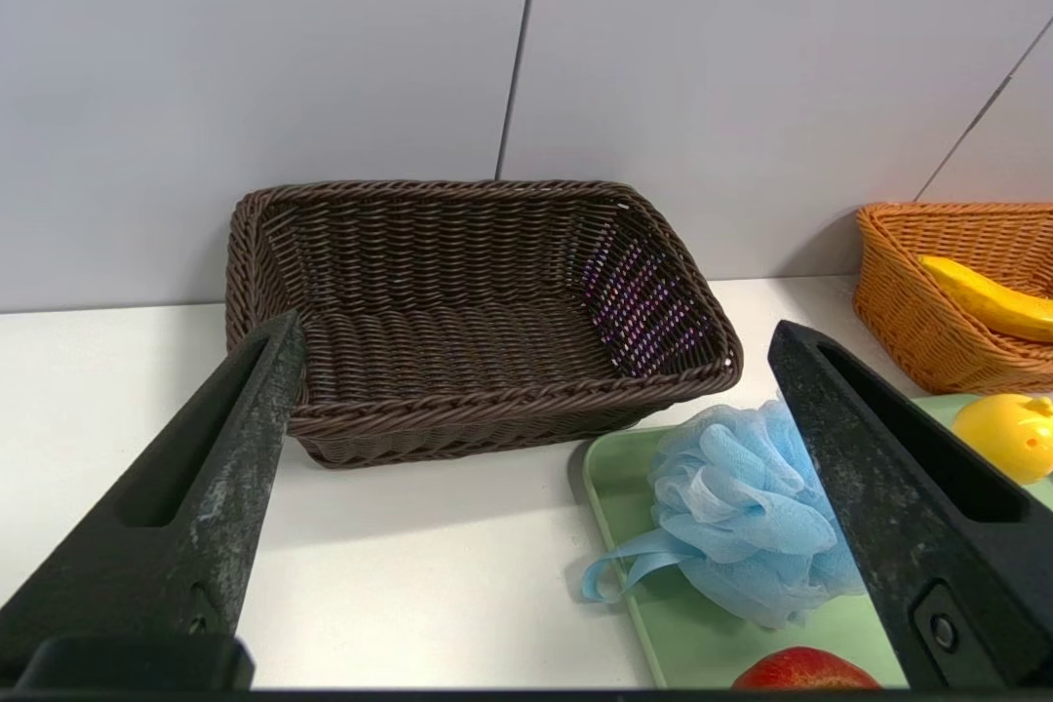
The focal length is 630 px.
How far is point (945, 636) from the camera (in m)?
0.076
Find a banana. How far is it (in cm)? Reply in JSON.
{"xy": [1025, 308], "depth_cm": 55.1}
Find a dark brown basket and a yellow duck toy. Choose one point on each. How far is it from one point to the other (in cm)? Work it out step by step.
Dark brown basket: pixel (488, 414), depth ~ 32.5 cm
Yellow duck toy: pixel (1010, 440), depth ~ 35.0 cm
Gap across the image ~ 29.5 cm
Depth gap = 35.0 - 32.5 = 2.5 cm
Straight-line distance = sqrt(gap across the image**2 + depth gap**2) = sqrt(29.5**2 + 2.5**2) = 29.6 cm
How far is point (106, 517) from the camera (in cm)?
7.2
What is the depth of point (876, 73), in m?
0.458
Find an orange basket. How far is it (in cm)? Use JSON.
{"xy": [916, 331], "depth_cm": 51.0}
